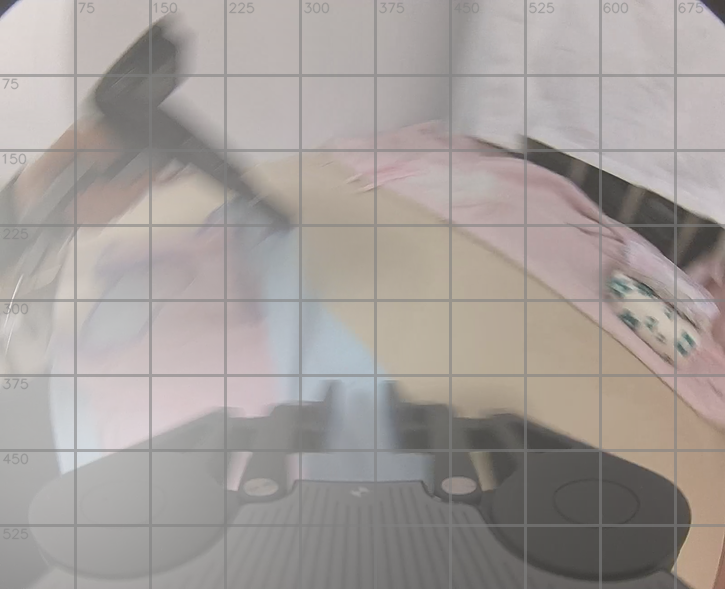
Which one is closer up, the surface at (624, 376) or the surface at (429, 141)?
The surface at (624, 376).
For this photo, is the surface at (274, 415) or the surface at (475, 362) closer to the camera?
The surface at (274, 415).
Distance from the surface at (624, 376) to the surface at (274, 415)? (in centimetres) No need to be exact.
36 centimeters.
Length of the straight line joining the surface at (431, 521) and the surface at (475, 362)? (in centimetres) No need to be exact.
23 centimeters.
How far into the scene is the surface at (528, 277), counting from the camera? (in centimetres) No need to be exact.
38 centimeters.
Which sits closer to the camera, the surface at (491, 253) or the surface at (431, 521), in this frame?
The surface at (431, 521).
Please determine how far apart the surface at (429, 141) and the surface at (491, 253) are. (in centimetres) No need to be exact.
41 centimeters.
